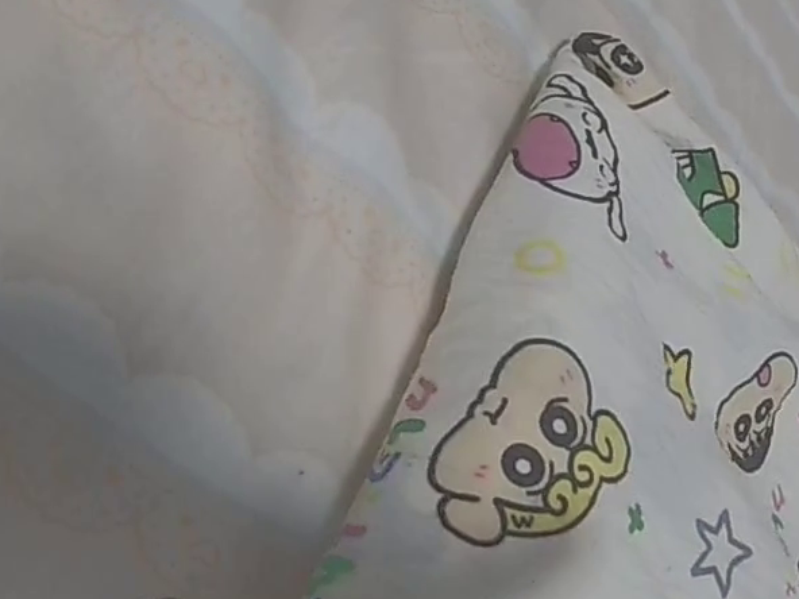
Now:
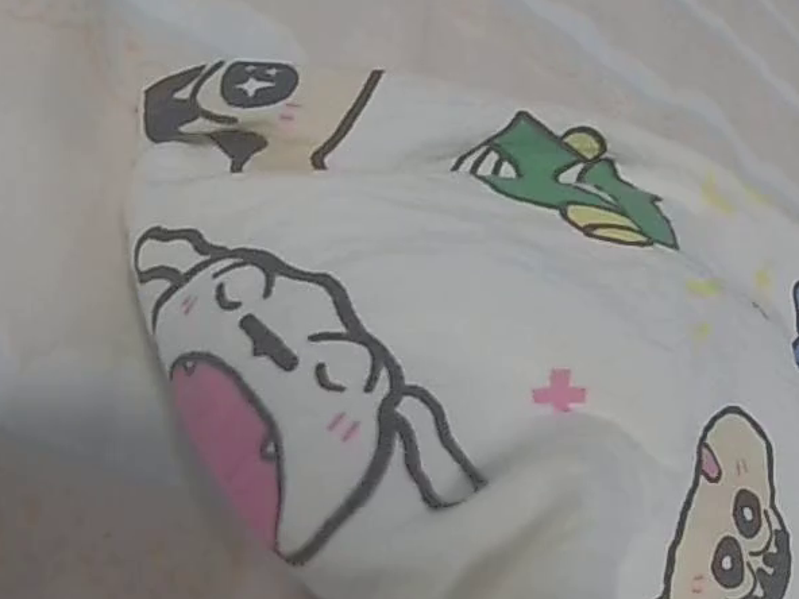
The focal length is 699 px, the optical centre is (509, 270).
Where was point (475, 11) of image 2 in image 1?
[683, 109]
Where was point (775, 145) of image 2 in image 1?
out of view
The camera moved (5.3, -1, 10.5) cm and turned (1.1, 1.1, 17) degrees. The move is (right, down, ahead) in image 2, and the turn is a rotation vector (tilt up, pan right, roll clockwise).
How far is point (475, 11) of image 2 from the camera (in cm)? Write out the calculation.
Match in image 1: (683, 109)
Lens distortion: too large to triangulate
Depth ≈ 17.6 cm
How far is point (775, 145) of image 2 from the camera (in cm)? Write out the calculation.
Match in image 1: out of view, so can't triangulate
Depth ≈ 28.4 cm
